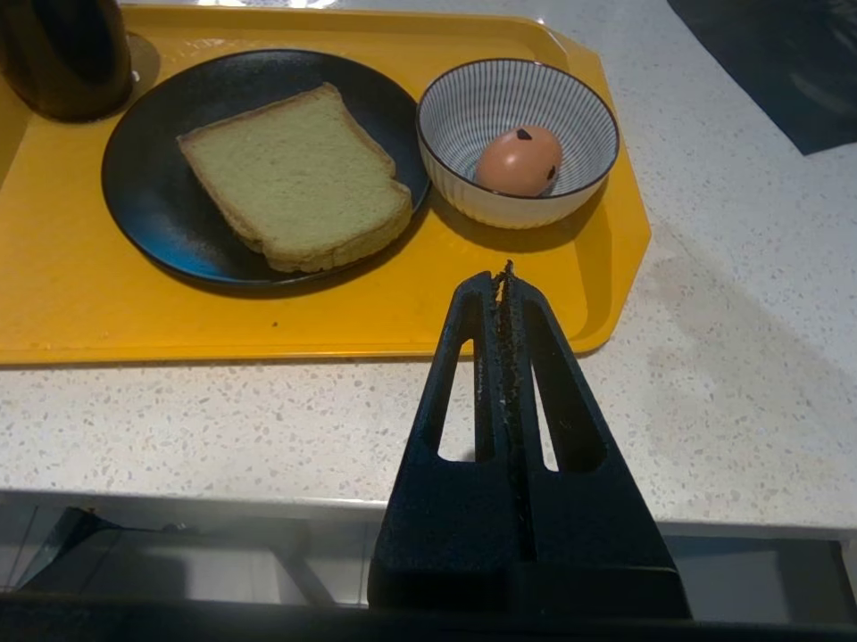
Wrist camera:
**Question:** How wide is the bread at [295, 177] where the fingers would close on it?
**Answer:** 10.2 cm.

